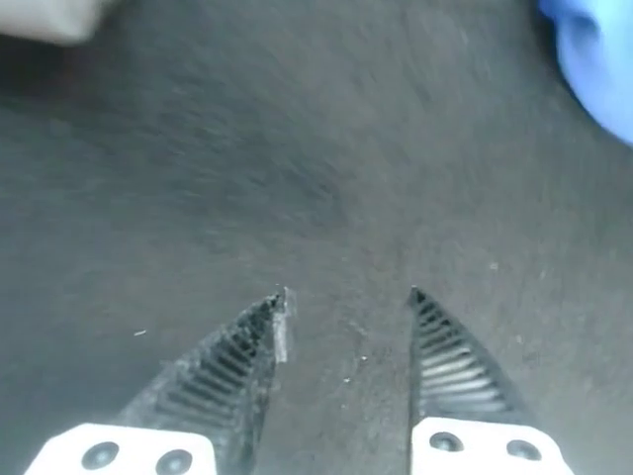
Question: Work out how far point (616, 330) is from the camera's viewpoint. Spell it out.
Answer: eighteen centimetres

Question: what is distance of point (517, 369) to the camera
Spell it out.
Answer: eighteen centimetres

Question: Q: distance between point (215, 257) and point (557, 416)? Spell it out.
Answer: fifteen centimetres

